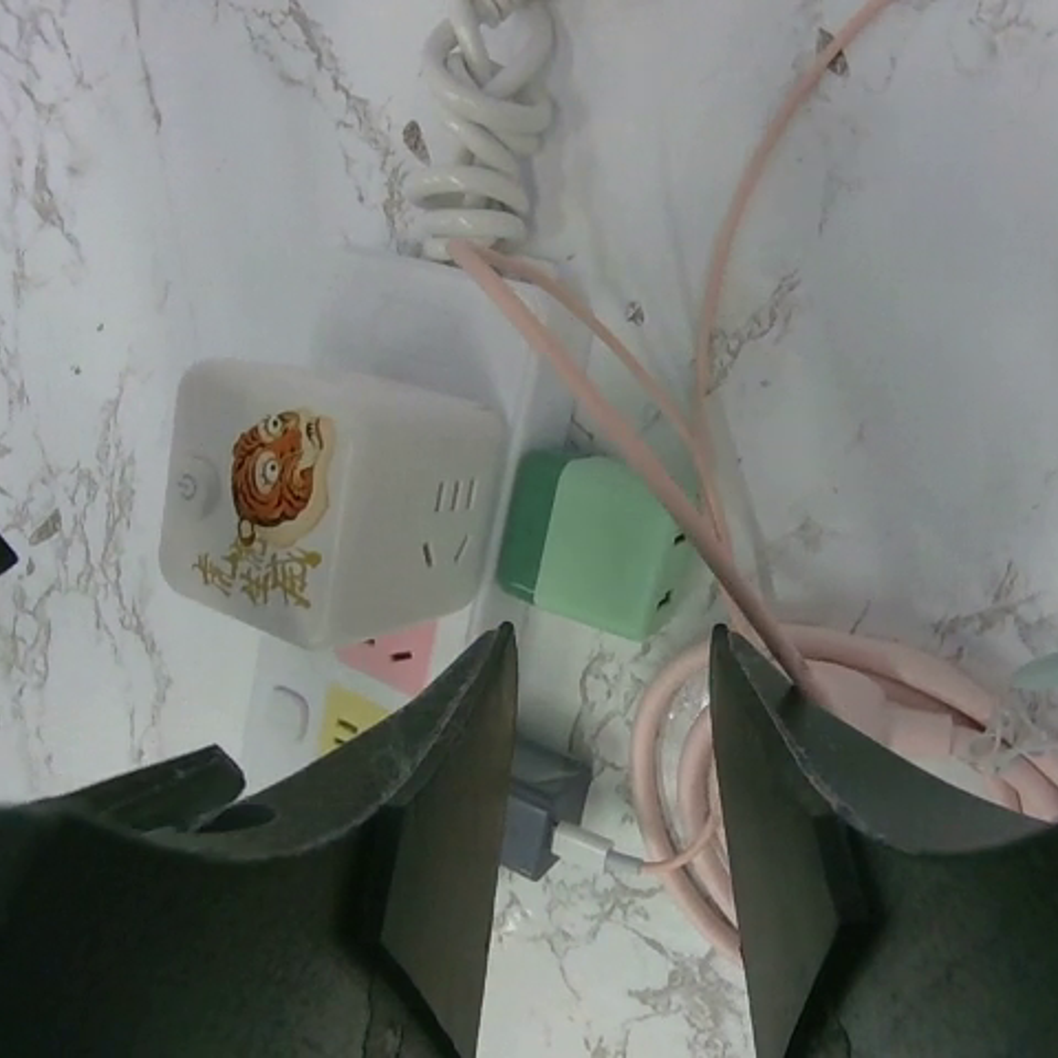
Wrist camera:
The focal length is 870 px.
Suppose the white cube adapter @ (329, 494) was accidentally set down in the green adapter @ (594, 552)'s spot. To return it, should it go left or right in this view?

left

If a vertical line swept across the image from left to right, which would it hit last: the white cube adapter @ (329, 494) or the green adapter @ (594, 552)?

the green adapter

